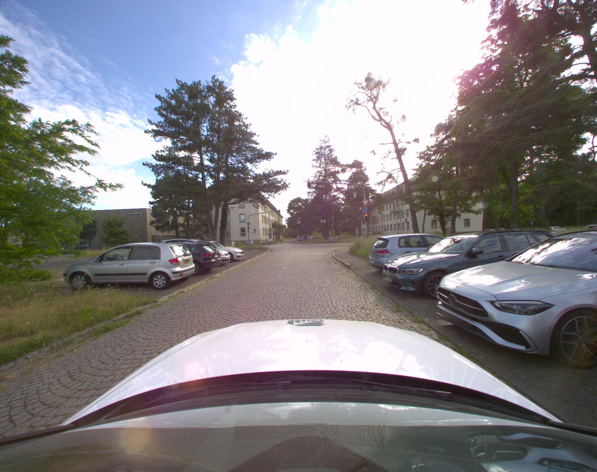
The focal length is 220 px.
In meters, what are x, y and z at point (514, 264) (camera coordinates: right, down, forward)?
(3.31, 0.47, 3.49)

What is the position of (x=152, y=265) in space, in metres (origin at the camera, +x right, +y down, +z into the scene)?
(-4.84, 0.98, 7.19)

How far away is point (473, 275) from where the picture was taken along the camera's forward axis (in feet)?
11.3

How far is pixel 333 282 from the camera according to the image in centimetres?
737

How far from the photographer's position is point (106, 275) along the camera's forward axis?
23.2 ft

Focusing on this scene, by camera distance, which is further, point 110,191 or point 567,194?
point 110,191

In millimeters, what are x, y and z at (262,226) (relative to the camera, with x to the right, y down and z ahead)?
(-10846, -2248, 60959)

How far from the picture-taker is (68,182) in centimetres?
989

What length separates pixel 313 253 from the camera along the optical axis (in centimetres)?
1972

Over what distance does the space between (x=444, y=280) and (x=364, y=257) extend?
9.08 meters

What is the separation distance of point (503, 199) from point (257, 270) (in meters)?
22.9

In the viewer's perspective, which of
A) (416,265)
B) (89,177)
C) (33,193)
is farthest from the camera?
(89,177)

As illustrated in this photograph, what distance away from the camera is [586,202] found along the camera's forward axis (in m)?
8.57

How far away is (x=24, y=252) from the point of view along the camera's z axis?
297 inches

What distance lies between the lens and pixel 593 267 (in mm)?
2859

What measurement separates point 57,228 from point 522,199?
16.8 metres

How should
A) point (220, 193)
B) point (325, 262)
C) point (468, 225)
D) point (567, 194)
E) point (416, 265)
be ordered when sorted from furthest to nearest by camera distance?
1. point (468, 225)
2. point (220, 193)
3. point (325, 262)
4. point (567, 194)
5. point (416, 265)

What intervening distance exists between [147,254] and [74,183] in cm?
665

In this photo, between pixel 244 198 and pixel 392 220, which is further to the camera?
pixel 392 220

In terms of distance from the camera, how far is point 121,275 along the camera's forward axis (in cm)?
708

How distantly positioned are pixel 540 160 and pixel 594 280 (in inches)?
297

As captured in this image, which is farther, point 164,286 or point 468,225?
point 468,225

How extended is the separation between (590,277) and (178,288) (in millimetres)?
8984
